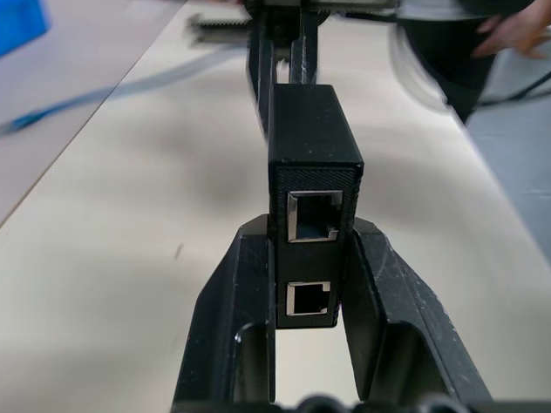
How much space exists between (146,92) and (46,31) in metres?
0.22

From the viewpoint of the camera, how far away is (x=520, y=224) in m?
0.28

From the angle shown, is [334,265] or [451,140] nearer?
[334,265]

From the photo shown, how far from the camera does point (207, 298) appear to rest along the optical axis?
0.217 ft

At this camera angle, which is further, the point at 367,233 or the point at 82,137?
the point at 82,137

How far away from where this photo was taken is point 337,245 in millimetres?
80

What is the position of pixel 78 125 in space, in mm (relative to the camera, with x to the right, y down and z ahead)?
(-183, -76, 316)

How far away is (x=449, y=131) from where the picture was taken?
37.0cm

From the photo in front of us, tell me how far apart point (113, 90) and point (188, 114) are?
0.314 ft

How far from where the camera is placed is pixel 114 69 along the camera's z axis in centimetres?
39.9

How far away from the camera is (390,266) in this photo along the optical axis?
0.07 m

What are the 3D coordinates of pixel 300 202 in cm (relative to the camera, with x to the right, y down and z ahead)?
(0.6, -0.1, 7.6)

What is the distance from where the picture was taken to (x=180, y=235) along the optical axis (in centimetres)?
23.5

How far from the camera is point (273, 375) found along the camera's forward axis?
0.217 ft

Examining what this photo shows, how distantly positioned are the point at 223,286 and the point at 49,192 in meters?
0.25

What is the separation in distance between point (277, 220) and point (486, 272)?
0.731ft

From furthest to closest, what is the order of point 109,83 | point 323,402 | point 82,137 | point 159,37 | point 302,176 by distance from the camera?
point 159,37 → point 109,83 → point 82,137 → point 302,176 → point 323,402

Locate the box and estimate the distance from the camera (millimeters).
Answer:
(313, 155), 71 millimeters
